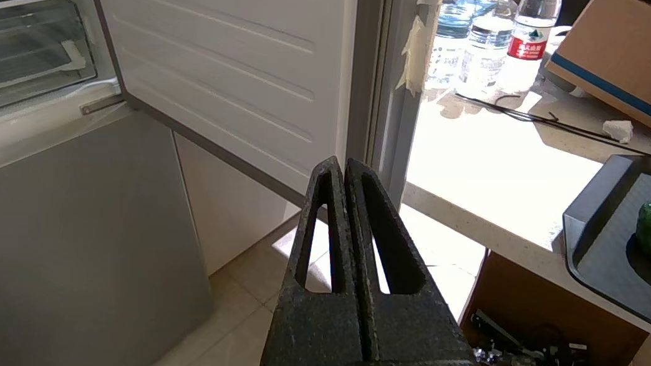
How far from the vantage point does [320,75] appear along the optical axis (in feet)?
1.285

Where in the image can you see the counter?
(501,144)

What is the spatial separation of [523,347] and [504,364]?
7.4 centimetres

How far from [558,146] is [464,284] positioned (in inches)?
33.63

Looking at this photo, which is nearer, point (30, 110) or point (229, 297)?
point (30, 110)

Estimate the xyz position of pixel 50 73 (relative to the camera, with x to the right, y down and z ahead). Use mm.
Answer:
(-482, -191, 679)

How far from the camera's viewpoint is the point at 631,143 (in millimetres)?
584

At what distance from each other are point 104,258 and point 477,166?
0.739 m

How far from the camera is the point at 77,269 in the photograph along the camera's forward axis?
0.778 metres

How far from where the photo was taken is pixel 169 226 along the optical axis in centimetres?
91.3

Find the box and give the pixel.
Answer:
[631, 52]

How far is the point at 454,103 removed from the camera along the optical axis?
67.1cm

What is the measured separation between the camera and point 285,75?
0.421 m

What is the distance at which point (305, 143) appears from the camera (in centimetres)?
45.2

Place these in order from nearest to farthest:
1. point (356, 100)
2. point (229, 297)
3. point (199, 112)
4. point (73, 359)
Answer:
point (356, 100), point (199, 112), point (73, 359), point (229, 297)

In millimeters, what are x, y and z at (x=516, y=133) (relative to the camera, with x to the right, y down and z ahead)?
(281, -73, 605)

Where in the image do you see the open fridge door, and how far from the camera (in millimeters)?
[220,52], 470 millimeters

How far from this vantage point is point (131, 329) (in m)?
0.957

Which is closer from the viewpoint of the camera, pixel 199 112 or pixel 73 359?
pixel 199 112

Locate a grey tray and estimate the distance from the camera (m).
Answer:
(600, 251), 0.424 m

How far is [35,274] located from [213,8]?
0.618m
